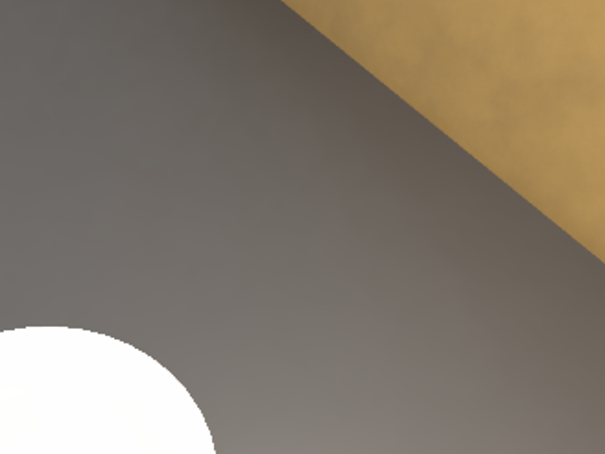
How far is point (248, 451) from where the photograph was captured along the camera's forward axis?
0.358 meters

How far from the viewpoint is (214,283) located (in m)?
0.449

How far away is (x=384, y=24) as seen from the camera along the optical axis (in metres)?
0.752

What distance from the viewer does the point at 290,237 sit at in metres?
0.511
